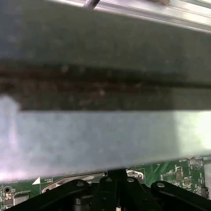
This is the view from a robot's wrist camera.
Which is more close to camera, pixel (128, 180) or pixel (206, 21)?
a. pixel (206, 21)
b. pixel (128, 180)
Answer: b.
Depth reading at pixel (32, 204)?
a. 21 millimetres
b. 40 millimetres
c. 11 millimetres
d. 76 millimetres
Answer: d.
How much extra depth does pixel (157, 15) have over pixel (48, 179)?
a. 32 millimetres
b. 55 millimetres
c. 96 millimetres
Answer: c.
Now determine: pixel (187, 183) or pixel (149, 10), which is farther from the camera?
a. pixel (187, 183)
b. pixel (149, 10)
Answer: b.
